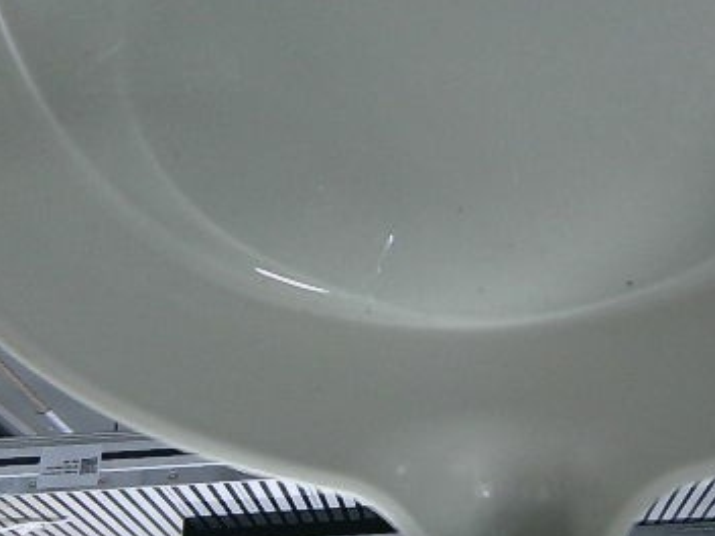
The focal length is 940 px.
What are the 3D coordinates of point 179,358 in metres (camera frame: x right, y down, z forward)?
(-0.034, 0.018, 0.185)

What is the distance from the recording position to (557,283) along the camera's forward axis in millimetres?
219

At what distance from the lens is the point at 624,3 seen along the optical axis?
21.1 cm

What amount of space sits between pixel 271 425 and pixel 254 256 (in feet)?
0.20

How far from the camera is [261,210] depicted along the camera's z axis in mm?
226

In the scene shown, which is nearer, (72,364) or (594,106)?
(72,364)

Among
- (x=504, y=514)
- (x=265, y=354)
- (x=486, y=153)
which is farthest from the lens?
(x=486, y=153)

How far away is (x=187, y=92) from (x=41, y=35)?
0.03 metres

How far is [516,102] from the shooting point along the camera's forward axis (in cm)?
21.8

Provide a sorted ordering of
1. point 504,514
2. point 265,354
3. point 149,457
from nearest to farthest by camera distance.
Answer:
1. point 504,514
2. point 265,354
3. point 149,457

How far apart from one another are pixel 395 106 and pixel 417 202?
0.02 metres

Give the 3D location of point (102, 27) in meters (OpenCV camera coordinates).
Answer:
(-0.056, -0.053, 0.219)

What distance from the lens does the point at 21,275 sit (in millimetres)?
178

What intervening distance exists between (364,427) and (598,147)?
0.09 m

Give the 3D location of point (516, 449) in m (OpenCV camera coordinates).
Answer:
(0.030, 0.034, 0.175)

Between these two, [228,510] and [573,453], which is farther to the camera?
[228,510]

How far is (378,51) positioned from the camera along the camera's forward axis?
22.0 centimetres

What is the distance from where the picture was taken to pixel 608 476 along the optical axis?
0.542 ft

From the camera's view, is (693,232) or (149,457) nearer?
(693,232)

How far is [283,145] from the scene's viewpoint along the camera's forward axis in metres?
0.22

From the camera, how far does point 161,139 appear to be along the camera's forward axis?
0.22 meters

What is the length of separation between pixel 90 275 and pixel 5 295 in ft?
0.08
